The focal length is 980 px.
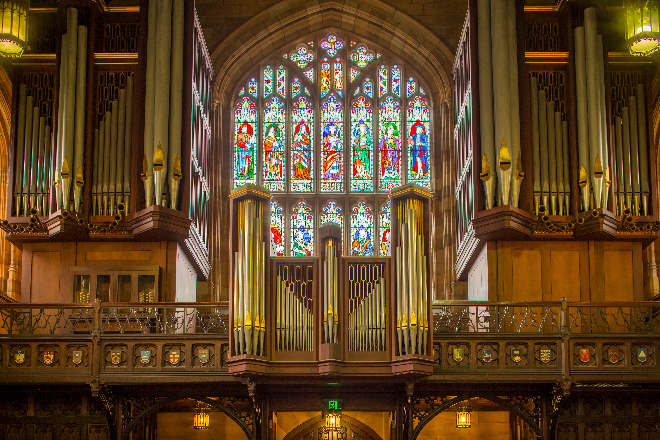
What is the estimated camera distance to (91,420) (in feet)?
59.3

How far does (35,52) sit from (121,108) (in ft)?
8.28

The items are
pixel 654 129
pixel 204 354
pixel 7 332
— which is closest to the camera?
pixel 204 354

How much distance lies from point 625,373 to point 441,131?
397 inches

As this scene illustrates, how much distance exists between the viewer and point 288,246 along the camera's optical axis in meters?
25.2

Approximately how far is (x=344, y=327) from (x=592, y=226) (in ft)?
18.6

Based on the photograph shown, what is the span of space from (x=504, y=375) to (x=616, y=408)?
8.58 ft

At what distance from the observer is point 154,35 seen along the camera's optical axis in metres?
20.7

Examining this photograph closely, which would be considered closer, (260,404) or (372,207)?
(260,404)

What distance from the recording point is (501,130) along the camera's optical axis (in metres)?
19.9

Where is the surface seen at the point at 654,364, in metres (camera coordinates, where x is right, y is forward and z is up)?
(5.78, 17.39, -2.57)

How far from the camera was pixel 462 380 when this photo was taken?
17188 mm

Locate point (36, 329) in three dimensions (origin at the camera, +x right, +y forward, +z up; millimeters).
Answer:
(-5784, 19266, -2157)

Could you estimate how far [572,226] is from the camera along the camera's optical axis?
1944 cm

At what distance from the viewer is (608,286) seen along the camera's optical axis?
19.7 metres

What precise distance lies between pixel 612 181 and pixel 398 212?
5328mm

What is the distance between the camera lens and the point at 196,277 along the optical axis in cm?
2289

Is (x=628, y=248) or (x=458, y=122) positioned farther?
(x=458, y=122)

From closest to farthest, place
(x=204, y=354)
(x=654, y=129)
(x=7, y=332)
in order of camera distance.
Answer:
1. (x=204, y=354)
2. (x=7, y=332)
3. (x=654, y=129)

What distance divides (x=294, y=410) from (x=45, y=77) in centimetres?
914

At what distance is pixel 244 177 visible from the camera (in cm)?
2569

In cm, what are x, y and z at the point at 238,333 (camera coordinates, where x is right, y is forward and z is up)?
(-156, 1664, -194)
